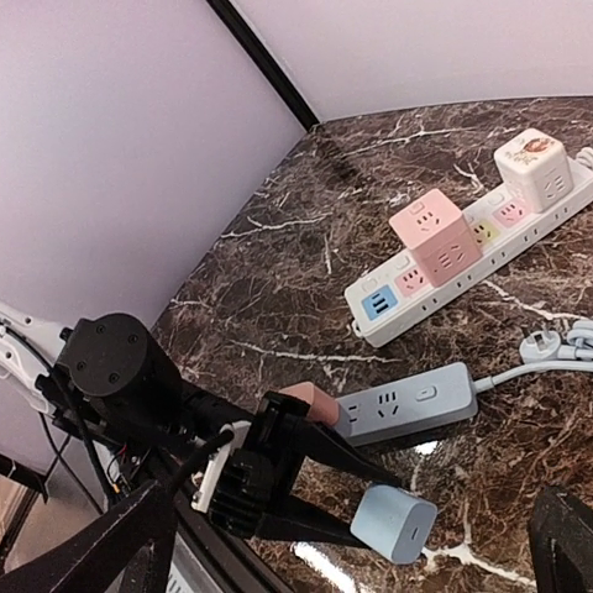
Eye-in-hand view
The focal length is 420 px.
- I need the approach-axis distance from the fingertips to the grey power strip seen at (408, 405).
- 21.3 centimetres
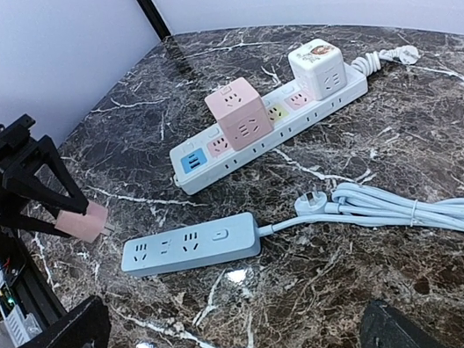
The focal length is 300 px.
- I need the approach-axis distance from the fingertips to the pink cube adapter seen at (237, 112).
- 27.9 centimetres
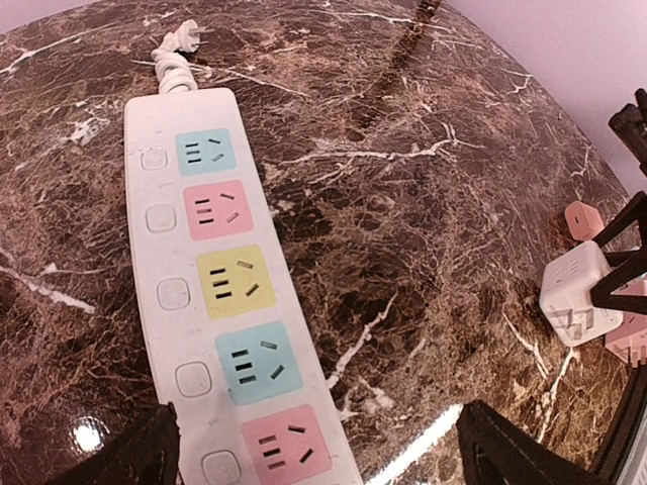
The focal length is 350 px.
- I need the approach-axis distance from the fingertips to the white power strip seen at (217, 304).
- 7.0 centimetres
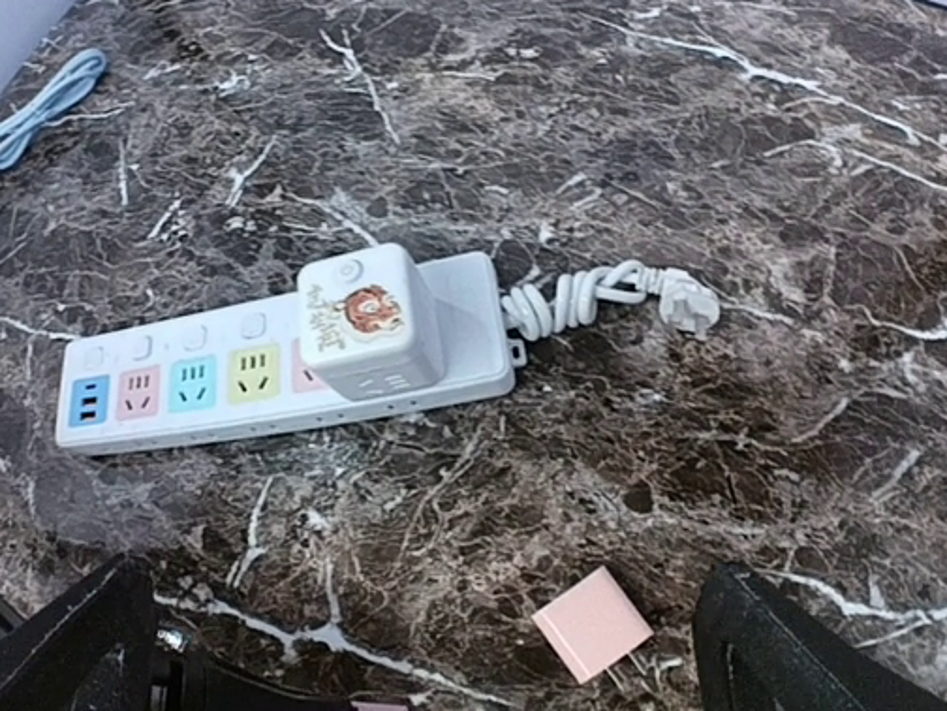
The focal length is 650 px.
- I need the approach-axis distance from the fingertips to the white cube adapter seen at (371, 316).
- 19.2 centimetres
